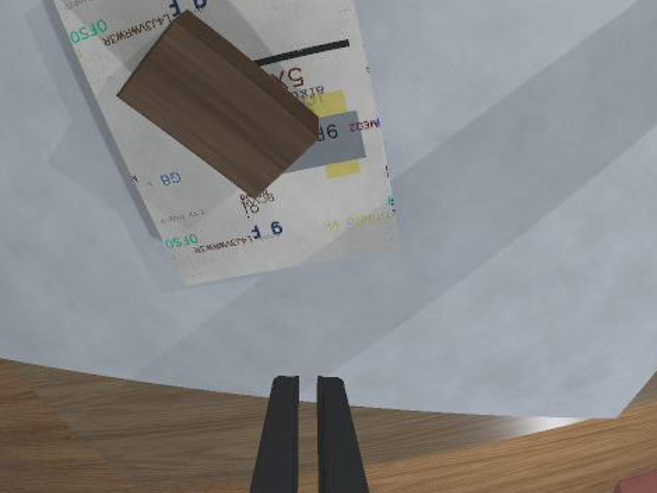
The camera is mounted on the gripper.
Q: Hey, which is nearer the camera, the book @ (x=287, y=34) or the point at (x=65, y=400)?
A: Going with the book @ (x=287, y=34).
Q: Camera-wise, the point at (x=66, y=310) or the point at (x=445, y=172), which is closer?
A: Closer: the point at (x=445, y=172)
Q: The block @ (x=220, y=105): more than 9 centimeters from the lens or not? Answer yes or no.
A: Yes.
